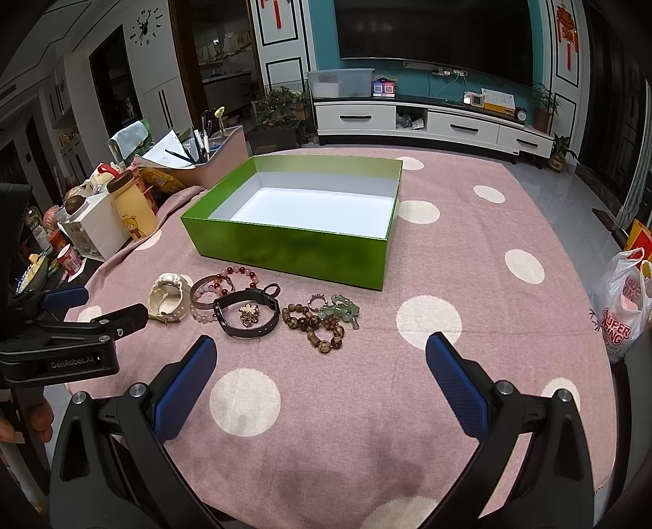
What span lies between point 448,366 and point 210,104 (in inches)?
135.87

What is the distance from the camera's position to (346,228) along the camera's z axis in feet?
1.183

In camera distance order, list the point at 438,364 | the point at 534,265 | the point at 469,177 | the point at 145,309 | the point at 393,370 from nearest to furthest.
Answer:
the point at 438,364 < the point at 145,309 < the point at 393,370 < the point at 534,265 < the point at 469,177

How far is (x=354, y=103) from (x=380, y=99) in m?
0.193

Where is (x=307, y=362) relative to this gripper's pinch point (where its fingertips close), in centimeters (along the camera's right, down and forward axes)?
(-1.6, 5.7, 9.6)

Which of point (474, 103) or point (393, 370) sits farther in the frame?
point (474, 103)

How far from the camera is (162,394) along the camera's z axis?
0.206ft

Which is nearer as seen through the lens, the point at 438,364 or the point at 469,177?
the point at 438,364

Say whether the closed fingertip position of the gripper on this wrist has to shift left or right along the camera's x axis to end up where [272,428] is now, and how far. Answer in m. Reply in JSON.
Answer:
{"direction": "left", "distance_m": 0.044}

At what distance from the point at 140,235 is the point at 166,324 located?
0.849 feet

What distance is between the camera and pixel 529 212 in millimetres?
358

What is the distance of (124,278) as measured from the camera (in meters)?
0.339

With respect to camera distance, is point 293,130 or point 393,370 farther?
point 293,130

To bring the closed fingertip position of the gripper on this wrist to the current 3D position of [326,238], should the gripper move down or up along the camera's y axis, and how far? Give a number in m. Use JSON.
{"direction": "up", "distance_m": 0.061}

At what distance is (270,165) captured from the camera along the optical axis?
1.429 feet

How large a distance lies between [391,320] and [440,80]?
2168mm

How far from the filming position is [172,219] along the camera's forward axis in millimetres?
450

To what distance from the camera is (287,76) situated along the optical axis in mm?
1691

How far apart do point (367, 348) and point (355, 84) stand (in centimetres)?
186.6

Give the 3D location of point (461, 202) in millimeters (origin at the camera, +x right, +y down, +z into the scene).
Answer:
(247, -110, 389)

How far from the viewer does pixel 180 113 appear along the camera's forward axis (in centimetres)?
206.2

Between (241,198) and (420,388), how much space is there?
40.5 centimetres

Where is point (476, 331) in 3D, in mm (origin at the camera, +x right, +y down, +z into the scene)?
(162, 71, 223)

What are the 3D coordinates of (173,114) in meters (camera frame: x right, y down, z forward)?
(-1.675, -1.676, 2.074)

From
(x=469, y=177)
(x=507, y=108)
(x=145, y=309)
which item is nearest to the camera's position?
(x=145, y=309)

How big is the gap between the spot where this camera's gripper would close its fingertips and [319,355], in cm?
11.3

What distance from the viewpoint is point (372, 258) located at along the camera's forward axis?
244mm
